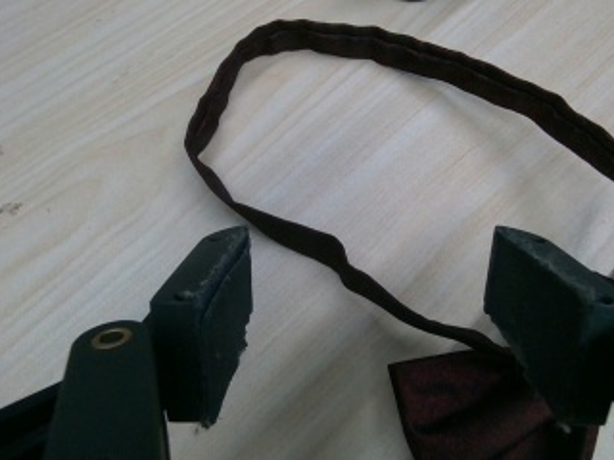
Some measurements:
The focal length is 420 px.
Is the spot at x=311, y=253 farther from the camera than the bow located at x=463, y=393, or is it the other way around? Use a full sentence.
Out of the spot at x=311, y=253 and the bow located at x=463, y=393, the one further from the camera is the spot at x=311, y=253.
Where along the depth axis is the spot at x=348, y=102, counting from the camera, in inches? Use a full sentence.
From the lens, the spot at x=348, y=102 is about 6.5 in away.
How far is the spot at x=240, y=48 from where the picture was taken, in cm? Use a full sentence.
From the lens, the spot at x=240, y=48 is about 16.3 cm away.
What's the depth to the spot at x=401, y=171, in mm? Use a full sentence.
The distance between the lens and the spot at x=401, y=171 is 154 mm.
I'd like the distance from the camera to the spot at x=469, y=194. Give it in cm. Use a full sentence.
From where the picture was taken, the spot at x=469, y=194 is about 14.9 cm away.
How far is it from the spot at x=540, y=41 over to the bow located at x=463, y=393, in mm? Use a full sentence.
Going straight from the spot at x=540, y=41 to the bow located at x=463, y=393 covers 151 mm.
